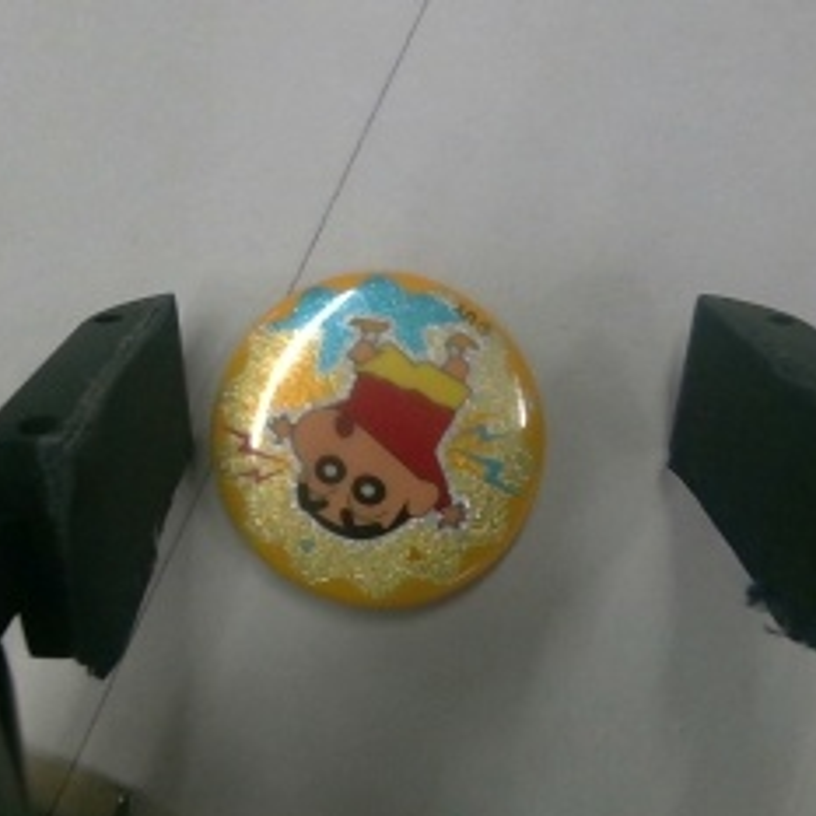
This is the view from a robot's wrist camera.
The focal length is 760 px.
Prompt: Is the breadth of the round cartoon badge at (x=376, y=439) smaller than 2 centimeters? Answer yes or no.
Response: no

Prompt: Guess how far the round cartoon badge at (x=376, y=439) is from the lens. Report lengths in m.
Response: 0.098

